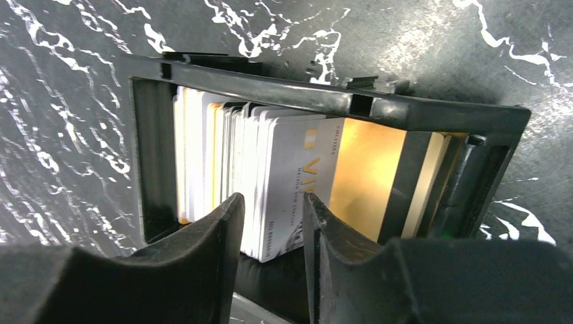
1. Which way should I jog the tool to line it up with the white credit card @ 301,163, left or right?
Right
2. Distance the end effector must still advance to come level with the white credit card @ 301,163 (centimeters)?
1.7cm
